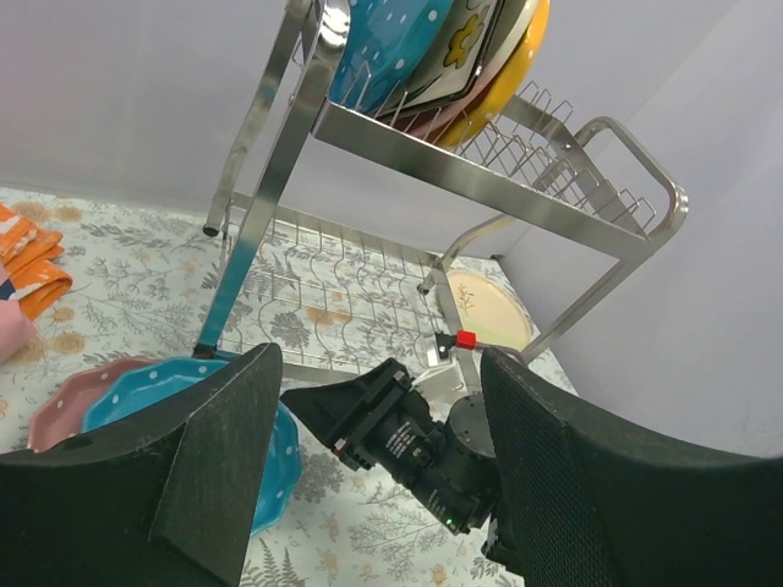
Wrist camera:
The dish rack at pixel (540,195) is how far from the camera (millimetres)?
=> 410 mm
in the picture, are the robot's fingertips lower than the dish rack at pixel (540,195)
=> Yes
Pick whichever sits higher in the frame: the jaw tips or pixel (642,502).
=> The jaw tips
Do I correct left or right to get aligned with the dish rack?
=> Right
